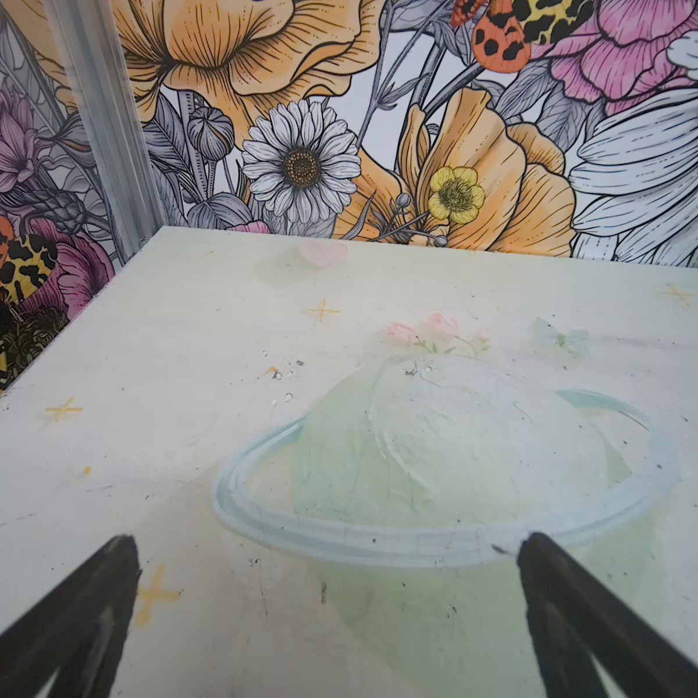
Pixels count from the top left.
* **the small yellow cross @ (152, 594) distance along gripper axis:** 51 mm
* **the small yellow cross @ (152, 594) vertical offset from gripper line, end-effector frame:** down 92 mm
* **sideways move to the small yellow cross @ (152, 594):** left 80 mm
